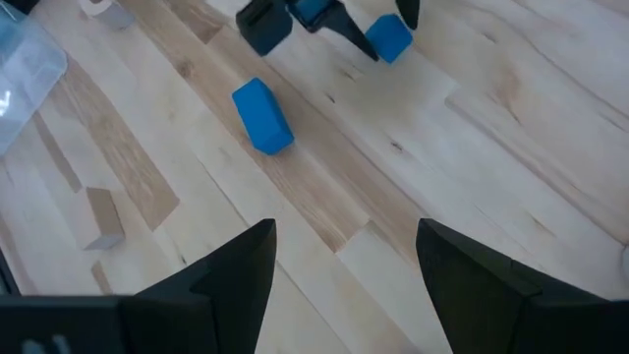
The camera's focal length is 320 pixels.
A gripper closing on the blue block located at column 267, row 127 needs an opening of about 3.4 cm.
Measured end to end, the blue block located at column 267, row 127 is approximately 6.8 cm.
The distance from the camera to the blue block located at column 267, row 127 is 27.9 cm.
